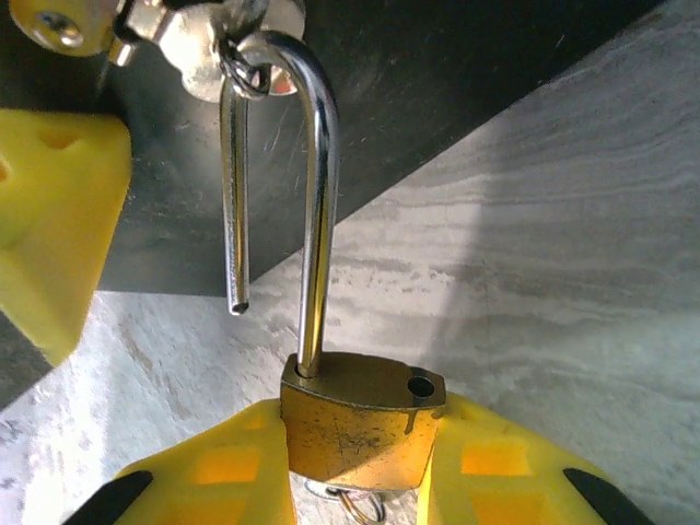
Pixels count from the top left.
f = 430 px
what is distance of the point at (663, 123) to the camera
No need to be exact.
0.07 m
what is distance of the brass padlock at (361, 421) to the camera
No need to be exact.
0.07 m
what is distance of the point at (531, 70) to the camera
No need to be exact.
0.08 m
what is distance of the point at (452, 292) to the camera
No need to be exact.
0.10 m
